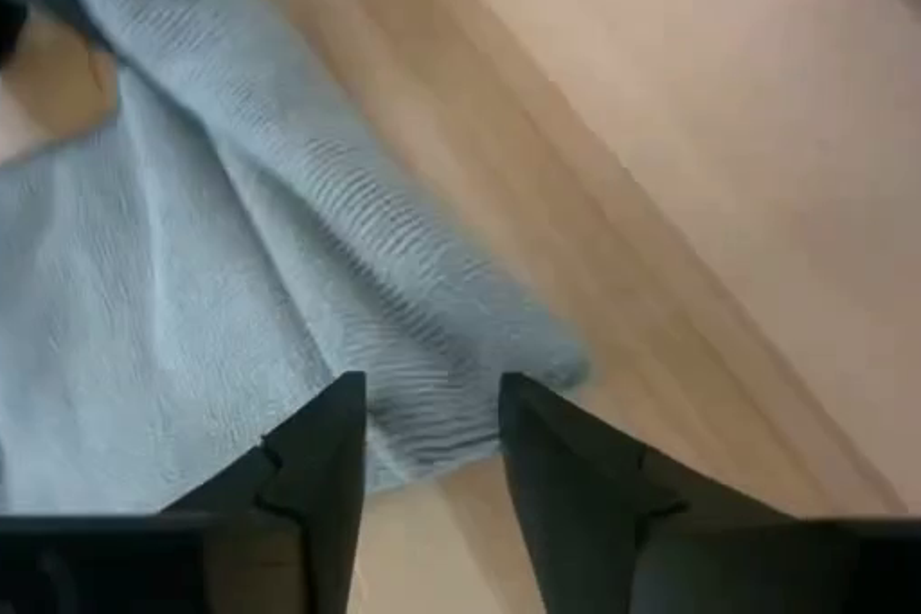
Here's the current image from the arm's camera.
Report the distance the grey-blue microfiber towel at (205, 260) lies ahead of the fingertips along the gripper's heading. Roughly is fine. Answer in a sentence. Along the tool axis, the grey-blue microfiber towel sits beyond the tool tip by 6 centimetres.
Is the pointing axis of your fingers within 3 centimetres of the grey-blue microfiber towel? Nope
